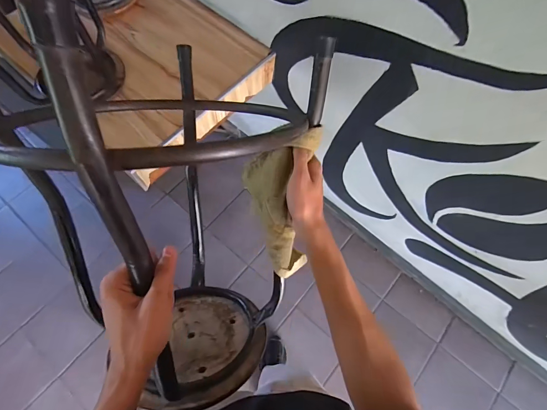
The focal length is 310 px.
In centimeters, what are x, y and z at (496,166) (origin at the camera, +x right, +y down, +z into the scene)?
(53.8, -9.3, 74.5)

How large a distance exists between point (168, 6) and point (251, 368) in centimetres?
113.9

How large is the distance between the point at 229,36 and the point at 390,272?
1231 millimetres

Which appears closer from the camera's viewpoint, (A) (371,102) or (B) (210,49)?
(A) (371,102)

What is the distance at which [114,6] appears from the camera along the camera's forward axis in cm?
103.7

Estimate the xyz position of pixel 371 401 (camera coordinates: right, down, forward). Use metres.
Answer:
(0.111, 0.224, 0.353)

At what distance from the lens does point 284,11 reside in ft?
2.873

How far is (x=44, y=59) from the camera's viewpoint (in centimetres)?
17.8

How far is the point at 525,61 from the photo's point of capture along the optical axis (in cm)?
55.9

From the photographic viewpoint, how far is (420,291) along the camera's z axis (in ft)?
4.779

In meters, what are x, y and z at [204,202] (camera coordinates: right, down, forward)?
(-0.344, -0.013, 1.533)

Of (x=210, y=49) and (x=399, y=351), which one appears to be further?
(x=399, y=351)

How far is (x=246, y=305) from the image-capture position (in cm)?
59.6

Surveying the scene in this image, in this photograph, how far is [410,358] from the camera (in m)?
1.381

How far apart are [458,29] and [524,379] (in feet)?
5.457

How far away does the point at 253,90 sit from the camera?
1.043m

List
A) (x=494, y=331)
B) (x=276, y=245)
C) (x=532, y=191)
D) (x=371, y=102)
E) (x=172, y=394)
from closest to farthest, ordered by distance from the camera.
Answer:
1. (x=172, y=394)
2. (x=276, y=245)
3. (x=532, y=191)
4. (x=371, y=102)
5. (x=494, y=331)

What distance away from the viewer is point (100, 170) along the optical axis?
219 mm

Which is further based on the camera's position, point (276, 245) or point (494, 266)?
point (494, 266)

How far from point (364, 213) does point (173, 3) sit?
3.599 ft

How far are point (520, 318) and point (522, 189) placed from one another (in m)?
0.683

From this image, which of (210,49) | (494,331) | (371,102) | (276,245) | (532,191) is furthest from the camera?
(494,331)

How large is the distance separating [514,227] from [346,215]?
72.1cm
